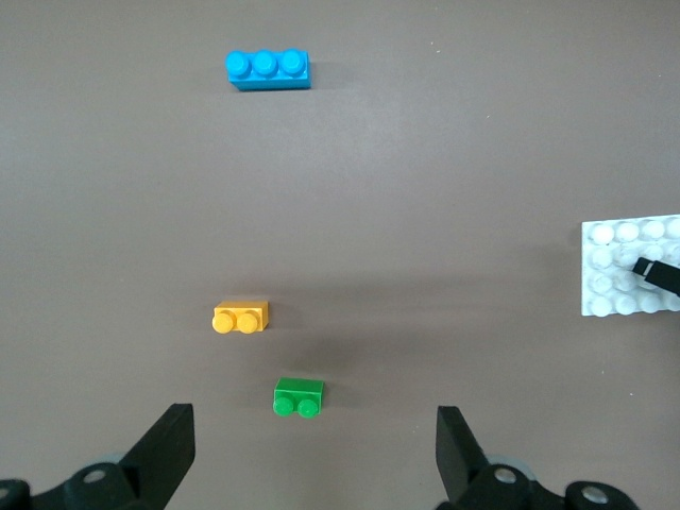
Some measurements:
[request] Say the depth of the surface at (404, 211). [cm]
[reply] 54.1 centimeters
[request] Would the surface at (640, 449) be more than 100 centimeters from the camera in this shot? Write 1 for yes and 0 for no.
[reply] 0
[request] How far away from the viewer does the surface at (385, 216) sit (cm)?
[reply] 54.2 centimeters
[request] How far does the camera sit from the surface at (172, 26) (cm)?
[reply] 51.1 centimeters
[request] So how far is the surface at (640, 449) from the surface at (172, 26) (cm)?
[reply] 85.7 centimeters
